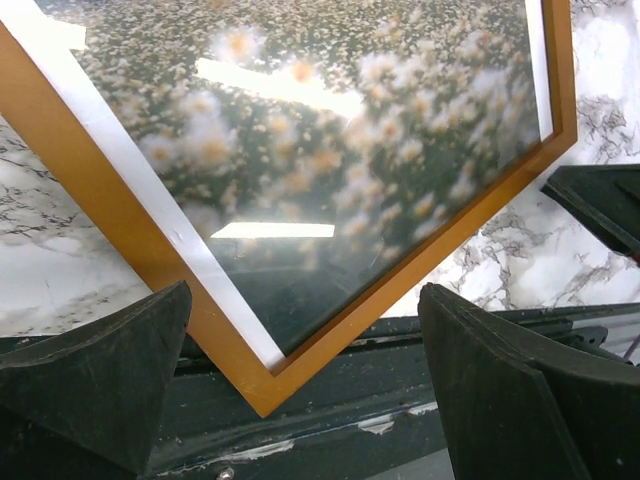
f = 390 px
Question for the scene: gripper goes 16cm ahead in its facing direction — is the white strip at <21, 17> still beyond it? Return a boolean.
false
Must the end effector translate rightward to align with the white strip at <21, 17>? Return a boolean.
false
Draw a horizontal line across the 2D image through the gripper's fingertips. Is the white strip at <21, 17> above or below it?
above
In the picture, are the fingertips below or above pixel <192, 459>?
above
